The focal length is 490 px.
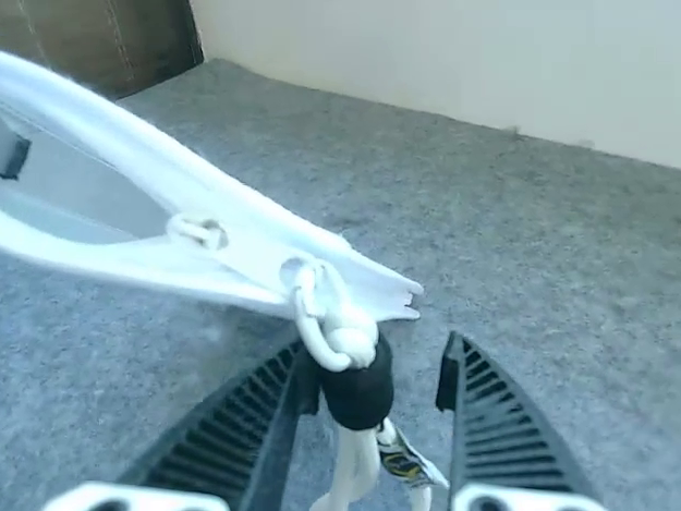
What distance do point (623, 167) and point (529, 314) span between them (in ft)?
0.634

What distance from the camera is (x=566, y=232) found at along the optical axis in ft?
1.091

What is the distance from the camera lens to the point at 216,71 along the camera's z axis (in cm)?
67.7

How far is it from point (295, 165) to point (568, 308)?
0.860 feet

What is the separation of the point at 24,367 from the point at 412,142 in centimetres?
34.7

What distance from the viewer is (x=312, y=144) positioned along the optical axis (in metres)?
0.474

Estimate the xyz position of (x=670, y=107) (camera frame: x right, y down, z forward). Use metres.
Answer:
(0.247, -0.111, 0.360)

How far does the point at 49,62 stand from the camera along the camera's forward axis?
0.592 meters

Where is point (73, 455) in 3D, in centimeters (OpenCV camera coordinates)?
(-12.5, 9.4, 23.4)

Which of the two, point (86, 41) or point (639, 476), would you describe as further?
point (86, 41)

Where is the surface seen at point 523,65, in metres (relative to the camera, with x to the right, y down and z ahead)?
(0.157, -0.162, 0.417)

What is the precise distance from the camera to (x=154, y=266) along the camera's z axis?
12.6 cm

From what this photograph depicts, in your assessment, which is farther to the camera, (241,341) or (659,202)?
(659,202)

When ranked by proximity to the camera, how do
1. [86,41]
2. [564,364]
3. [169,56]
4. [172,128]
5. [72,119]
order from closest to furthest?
[72,119] → [564,364] → [172,128] → [86,41] → [169,56]

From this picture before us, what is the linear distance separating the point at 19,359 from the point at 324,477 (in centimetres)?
19.8

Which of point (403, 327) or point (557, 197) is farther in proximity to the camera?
point (557, 197)

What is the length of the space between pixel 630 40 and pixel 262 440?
1.301 feet

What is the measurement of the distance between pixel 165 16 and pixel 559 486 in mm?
730

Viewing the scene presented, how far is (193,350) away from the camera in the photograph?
0.924 ft

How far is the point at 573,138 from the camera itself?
16.62 inches

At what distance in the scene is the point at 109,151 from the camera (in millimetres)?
117

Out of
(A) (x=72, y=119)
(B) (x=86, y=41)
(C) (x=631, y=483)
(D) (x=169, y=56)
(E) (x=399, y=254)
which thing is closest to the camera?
(A) (x=72, y=119)

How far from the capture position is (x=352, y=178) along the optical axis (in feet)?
1.367
